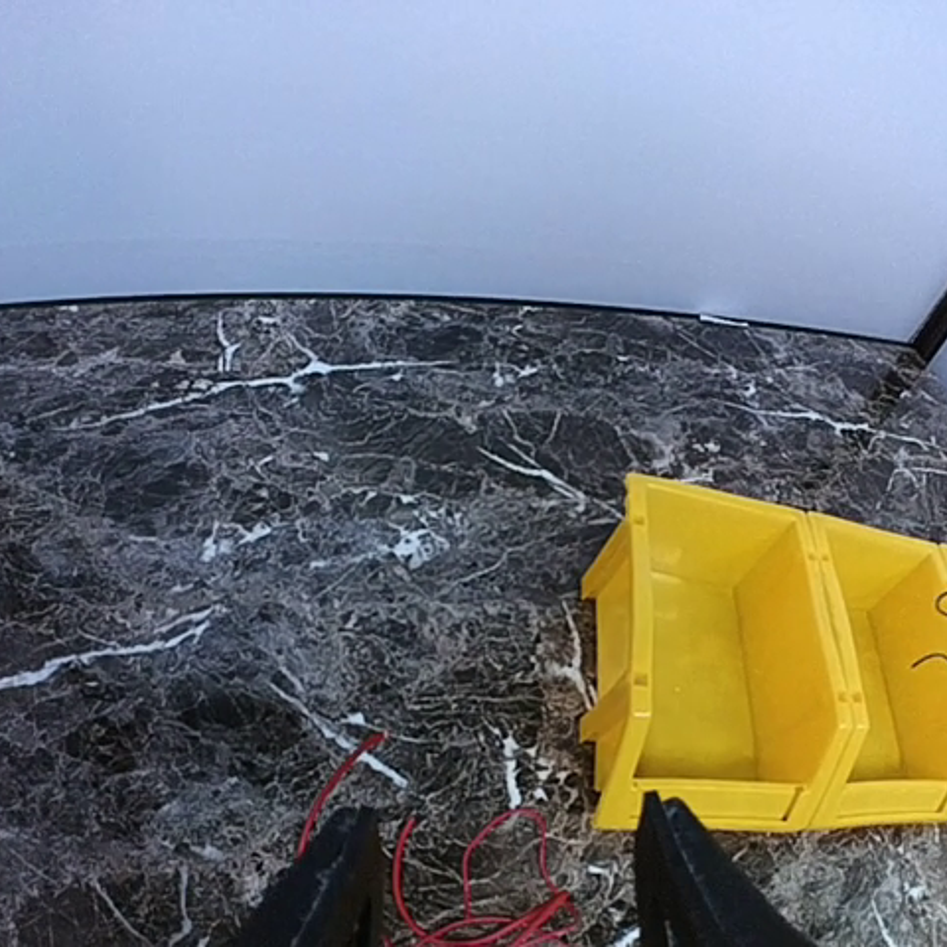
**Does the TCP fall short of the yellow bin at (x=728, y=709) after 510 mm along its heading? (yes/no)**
No.

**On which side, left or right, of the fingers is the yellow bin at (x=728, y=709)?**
The yellow bin at (x=728, y=709)? right.

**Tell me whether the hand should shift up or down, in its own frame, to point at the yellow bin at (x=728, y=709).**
It's down.

